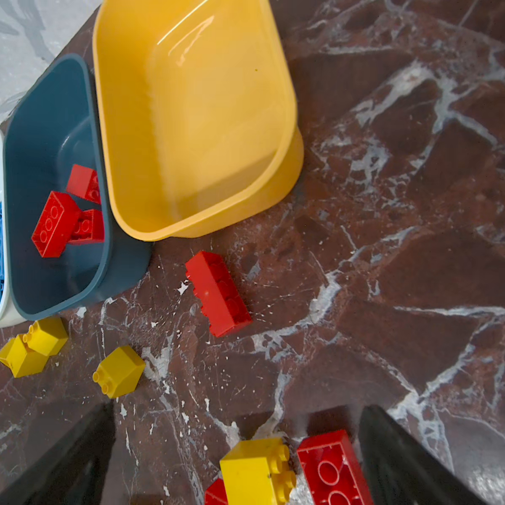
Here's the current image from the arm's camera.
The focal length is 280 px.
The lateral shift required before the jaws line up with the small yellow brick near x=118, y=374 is 113 millimeters left.
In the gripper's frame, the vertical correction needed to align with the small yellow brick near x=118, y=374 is 132 millimeters down.
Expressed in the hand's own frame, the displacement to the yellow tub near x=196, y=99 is 39 millimeters left, 91 millimeters up and 258 millimeters forward.
